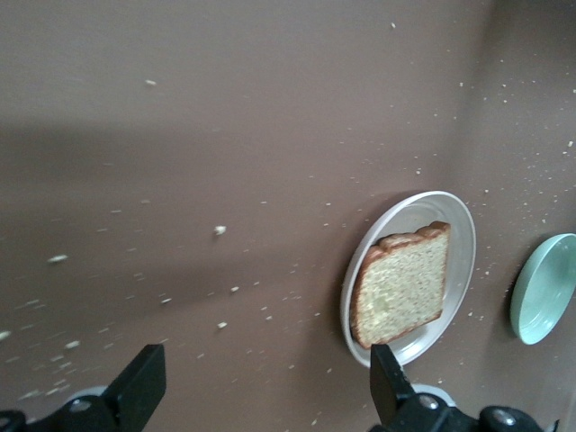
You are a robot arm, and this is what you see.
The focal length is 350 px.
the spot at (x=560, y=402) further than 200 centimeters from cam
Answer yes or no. no
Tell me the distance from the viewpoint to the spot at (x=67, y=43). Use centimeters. ~18.2 centimeters
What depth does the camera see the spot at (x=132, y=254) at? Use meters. ~0.228 meters
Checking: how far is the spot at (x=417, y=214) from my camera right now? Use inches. ~14.3 inches
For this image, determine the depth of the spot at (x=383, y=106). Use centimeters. ~31.0 centimeters
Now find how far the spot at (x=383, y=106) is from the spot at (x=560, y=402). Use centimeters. ~99.1 centimeters
